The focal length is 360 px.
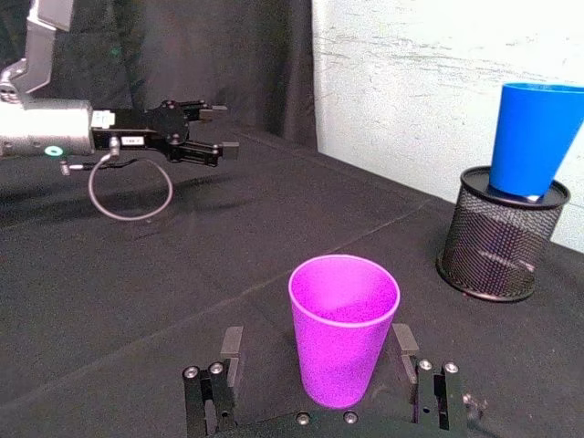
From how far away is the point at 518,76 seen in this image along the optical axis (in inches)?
24.45

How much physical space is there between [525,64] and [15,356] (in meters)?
0.785

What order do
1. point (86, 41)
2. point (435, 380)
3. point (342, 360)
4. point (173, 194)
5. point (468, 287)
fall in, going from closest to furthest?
point (435, 380) → point (342, 360) → point (468, 287) → point (173, 194) → point (86, 41)

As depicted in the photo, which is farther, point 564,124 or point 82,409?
point 564,124

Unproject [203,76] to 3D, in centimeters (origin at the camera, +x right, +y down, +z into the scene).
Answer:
(-20.3, -33.4, 83.2)

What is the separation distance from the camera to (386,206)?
488 mm

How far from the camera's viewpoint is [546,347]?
0.273 meters

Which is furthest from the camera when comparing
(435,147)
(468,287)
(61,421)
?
(435,147)

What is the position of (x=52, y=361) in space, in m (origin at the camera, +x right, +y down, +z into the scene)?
(-0.171, 0.102, 0.255)

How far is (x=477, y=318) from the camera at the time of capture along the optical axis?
11.78 inches

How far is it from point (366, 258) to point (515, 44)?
0.518m

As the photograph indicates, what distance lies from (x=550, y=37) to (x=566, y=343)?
52.7cm

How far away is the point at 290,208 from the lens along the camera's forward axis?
1.570 feet

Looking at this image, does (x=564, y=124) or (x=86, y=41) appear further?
(x=86, y=41)

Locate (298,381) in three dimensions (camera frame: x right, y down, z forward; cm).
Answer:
(0.5, 11.1, 24.4)

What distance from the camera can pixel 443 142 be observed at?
77.6 centimetres

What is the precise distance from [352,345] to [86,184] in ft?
1.631

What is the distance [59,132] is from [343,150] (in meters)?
0.795

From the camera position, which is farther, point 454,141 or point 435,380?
point 454,141

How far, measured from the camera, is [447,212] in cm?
47.4

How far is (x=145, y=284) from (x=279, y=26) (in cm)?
76.8

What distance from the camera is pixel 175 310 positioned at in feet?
0.994

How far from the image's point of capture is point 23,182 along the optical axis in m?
0.534
